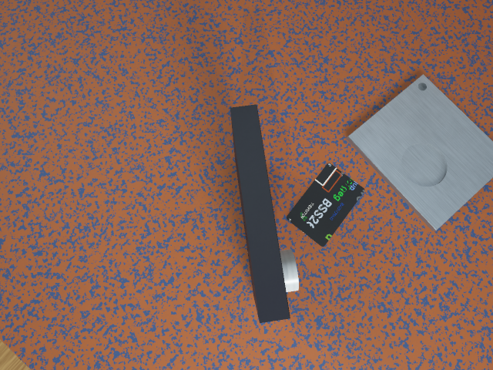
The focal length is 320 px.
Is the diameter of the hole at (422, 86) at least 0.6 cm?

yes

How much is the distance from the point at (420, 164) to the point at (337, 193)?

10.5 cm

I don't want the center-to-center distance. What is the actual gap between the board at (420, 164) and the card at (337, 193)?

2.6 cm

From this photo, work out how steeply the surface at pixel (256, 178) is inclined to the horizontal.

0 deg

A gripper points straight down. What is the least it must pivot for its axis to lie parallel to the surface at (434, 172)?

90 deg

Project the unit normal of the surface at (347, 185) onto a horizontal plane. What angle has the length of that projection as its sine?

0 deg

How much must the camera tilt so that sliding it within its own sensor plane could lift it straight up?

78 deg

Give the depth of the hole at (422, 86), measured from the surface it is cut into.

0.6 cm

